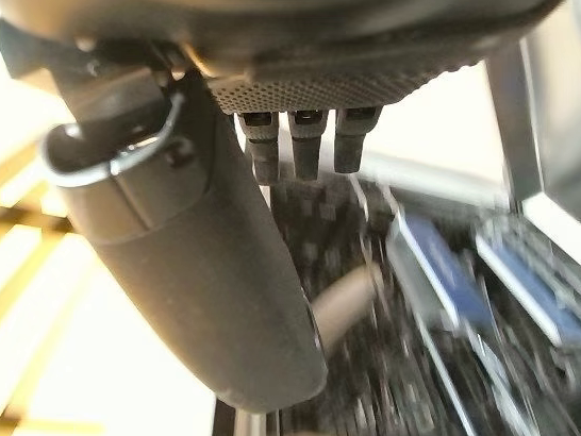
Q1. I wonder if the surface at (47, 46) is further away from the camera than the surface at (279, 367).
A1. nope

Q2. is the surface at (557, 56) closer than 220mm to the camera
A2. nope

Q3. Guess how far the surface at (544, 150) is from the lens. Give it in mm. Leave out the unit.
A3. 306

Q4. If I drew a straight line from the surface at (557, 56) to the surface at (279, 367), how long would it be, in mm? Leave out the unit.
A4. 351

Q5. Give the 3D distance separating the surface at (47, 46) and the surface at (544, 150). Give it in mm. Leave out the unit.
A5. 374

